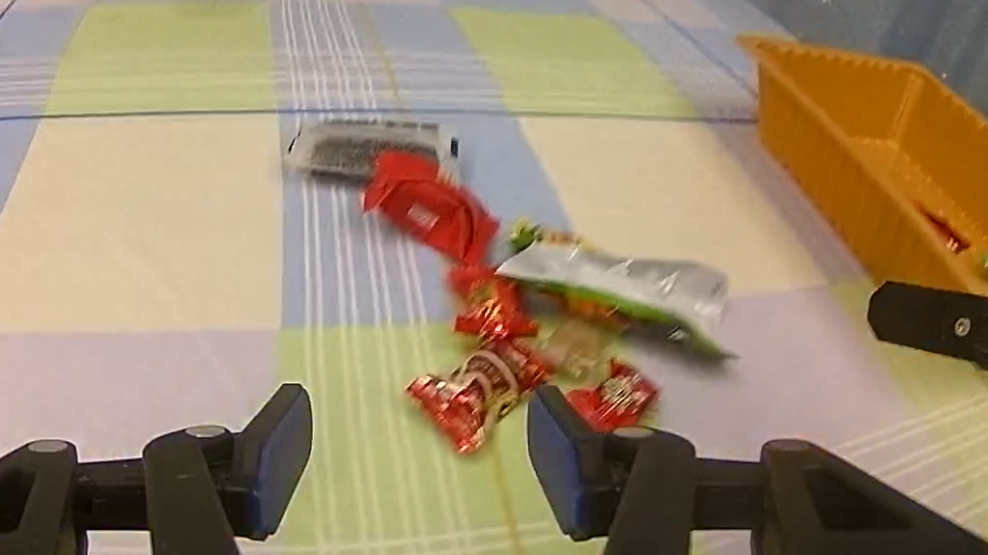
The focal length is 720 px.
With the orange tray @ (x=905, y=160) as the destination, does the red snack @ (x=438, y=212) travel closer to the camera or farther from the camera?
farther
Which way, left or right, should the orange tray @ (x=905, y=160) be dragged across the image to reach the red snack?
left
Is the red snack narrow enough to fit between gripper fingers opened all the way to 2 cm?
no
